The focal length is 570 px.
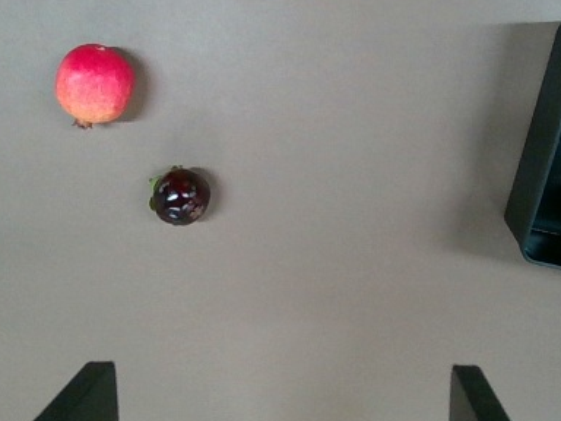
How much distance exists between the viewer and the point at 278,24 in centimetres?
58.5

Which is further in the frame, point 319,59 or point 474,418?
point 319,59

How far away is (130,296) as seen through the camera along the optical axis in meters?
0.688

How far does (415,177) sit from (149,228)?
1.006 ft

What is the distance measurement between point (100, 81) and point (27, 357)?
373 millimetres

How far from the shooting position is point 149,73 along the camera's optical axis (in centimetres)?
61.5

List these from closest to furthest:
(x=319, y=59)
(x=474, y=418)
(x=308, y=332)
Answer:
(x=474, y=418) → (x=319, y=59) → (x=308, y=332)

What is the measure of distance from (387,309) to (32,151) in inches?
17.39

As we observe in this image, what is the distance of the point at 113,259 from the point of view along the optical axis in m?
0.678

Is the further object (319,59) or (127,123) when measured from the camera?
(127,123)

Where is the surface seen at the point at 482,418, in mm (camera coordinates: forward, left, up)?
(122, -44, -45)

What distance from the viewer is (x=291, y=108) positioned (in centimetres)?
60.7

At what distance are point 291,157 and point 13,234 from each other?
1.116 ft

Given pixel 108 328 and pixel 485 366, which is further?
pixel 108 328

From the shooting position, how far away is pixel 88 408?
0.456 feet

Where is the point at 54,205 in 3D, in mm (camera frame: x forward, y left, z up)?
(668, 258, 7)

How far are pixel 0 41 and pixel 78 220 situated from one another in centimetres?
21.2

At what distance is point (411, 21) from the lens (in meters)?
0.569

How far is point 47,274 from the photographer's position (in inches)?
27.24

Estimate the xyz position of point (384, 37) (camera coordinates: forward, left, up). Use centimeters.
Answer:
(57.6, -10.9, 18.1)

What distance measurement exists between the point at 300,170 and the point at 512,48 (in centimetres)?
25.8

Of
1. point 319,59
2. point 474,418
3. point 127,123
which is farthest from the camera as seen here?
point 127,123

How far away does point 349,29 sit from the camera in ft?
1.898
